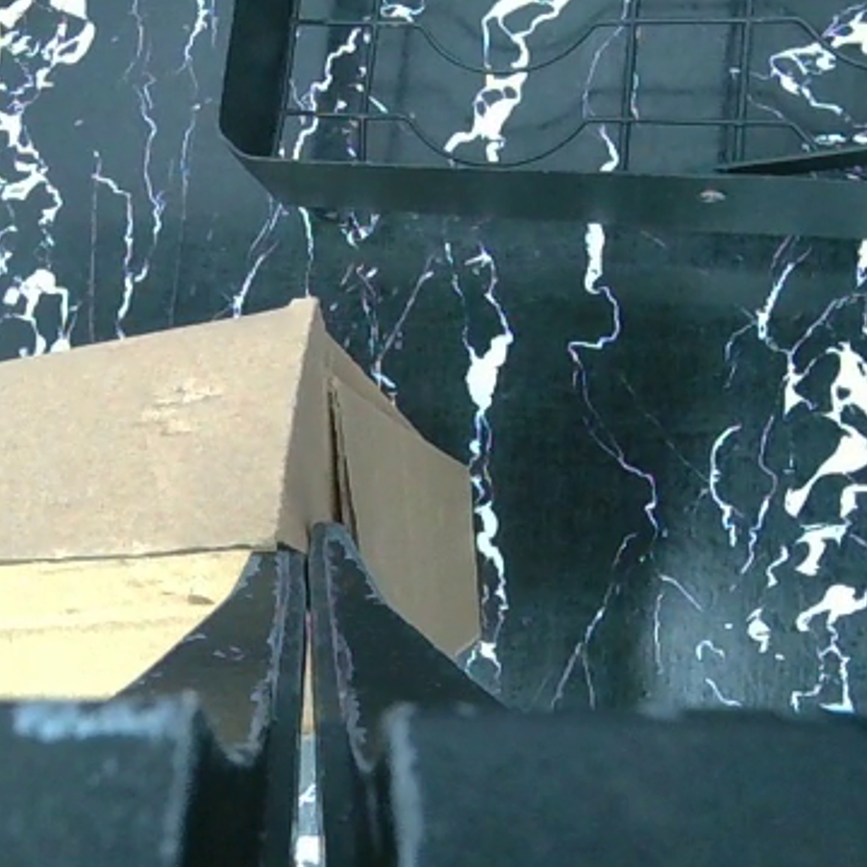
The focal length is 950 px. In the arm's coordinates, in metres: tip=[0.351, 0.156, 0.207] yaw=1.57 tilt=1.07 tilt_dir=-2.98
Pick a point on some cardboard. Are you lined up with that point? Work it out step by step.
Cardboard: at (1, 531)
Where the gripper would land if it went straight down: (471, 566)
Gap right in the picture ≈ -0.055 m
Gap up in the picture ≈ 0.004 m
Picture right, in the arm's axes = (cos(yaw), sin(yaw)) = (cos(1.57), sin(1.57)) = (0.001, 1.000)
Picture up, in the arm's axes = (-sin(yaw), cos(yaw)) = (-1.000, 0.001)
Move = gap right · picture right + gap up · picture up = -0.055 · (0.001, 1.000) + 0.004 · (-1.000, 0.001) = (-0.004, -0.055) m
Target = tip + move = (0.351, 0.156) + (-0.004, -0.055) = (0.347, 0.101) m
Distance to move = √((-0.004)² + (-0.055)²) = 0.055 m
Lined up (within 0.02 m)? 0.055 ≥ 0.02, so no
